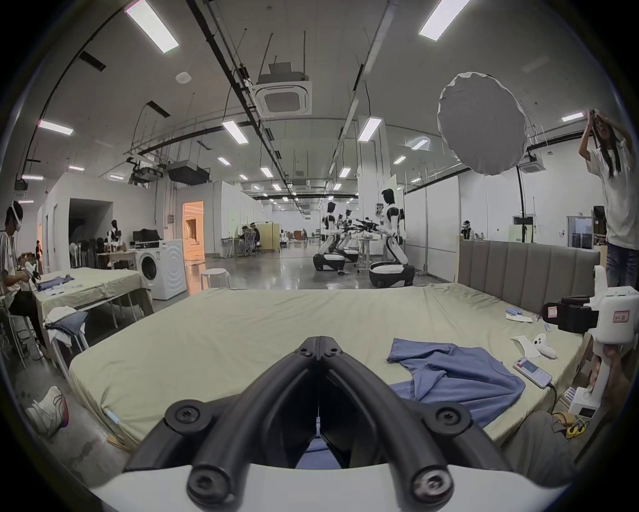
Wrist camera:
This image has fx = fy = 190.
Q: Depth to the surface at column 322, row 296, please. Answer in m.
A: 1.123 m
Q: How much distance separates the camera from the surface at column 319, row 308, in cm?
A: 93.9 cm
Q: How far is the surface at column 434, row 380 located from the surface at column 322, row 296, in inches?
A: 32.2 in
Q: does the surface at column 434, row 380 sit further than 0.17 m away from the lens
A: yes
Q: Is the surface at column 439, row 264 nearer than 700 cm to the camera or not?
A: yes
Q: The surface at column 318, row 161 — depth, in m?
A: 8.235 m
